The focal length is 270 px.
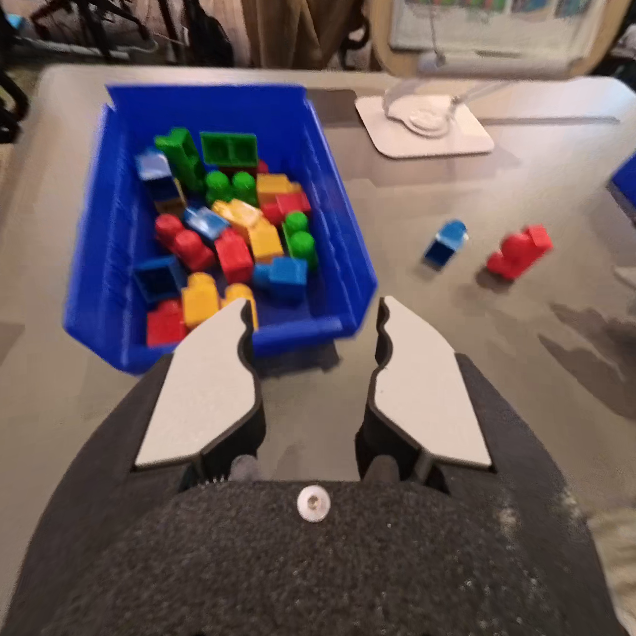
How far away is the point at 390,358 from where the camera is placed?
0.289ft

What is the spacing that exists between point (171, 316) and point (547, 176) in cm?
61.6

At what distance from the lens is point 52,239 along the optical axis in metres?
0.310

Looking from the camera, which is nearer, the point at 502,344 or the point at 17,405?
the point at 17,405

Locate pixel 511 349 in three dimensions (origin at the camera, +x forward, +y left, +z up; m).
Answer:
(0.309, -0.224, -0.037)

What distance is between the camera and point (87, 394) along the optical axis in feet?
0.811

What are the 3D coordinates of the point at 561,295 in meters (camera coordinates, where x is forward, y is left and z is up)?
(0.349, -0.318, 0.029)

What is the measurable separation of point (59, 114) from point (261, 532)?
2.038 ft

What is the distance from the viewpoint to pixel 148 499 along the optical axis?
0.053 m

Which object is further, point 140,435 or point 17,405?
point 17,405

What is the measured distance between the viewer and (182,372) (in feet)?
0.270

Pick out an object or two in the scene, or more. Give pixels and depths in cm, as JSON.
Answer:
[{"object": "grey table", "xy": [487, 338], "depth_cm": 31.3}, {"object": "small blue block", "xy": [446, 244], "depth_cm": 32.5}, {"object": "blue bin", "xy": [113, 240], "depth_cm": 22.9}, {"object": "sign stand", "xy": [423, 127], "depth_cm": 46.1}, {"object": "red block", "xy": [519, 251], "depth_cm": 30.7}]

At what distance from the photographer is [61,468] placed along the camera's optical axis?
0.729 feet

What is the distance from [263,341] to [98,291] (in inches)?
5.04

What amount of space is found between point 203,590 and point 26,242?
1.421 ft

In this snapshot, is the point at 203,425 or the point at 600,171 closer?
the point at 203,425

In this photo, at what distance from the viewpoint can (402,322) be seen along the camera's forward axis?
4.11 inches

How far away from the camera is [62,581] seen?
0.043 metres
